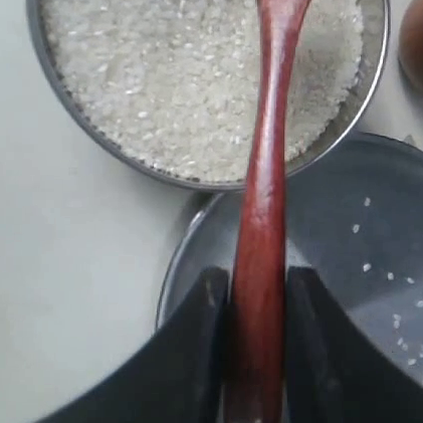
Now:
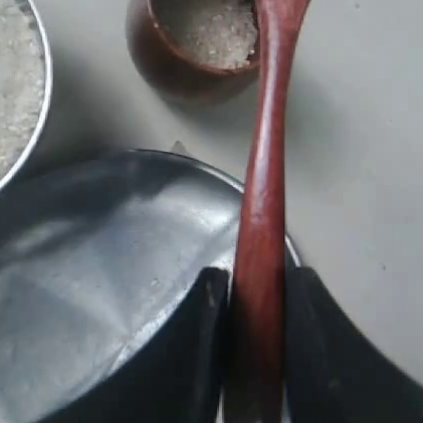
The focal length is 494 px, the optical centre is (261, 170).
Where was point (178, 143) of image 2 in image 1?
[409, 136]
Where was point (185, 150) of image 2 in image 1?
[413, 145]
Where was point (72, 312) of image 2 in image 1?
hidden
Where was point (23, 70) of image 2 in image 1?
[346, 45]
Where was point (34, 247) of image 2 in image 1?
hidden
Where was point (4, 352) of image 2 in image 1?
hidden
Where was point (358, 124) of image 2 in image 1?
out of view
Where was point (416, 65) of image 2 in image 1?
out of view
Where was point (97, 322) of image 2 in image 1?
hidden
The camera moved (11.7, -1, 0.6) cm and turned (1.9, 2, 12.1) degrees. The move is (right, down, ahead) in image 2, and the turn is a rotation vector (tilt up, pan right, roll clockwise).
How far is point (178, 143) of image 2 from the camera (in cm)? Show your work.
In image 1: (409, 136)
Lens distortion: small
Without the rotation = (409, 136) rotated by (-1.9, -2, -12.1) degrees = (382, 124)
Parallax in x = 382 − 178 = 204 px
Pixels from centre = 382 − 261 = 121 px
Depth = (focal length × move right − pixels from centre × move ahead) / parallax = (494 × 11.7 − 121 × 0.6) / 204 = (5779.8 − 72.6) / 204 = 5707.2 / 204 = 28.0 cm
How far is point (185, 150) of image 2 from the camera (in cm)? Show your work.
In image 1: (413, 145)
Lens distortion: small
Without the rotation = (413, 145) rotated by (-1.9, -2, -12.1) degrees = (387, 132)
Parallax in x = 387 − 185 = 202 px
Pixels from centre = 387 − 261 = 126 px
Depth = (focal length × move right − pixels from centre × move ahead) / parallax = (494 × 11.7 − 126 × 0.6) / 202 = (5779.8 − 75.6) / 202 = 5704.2 / 202 = 28.2 cm
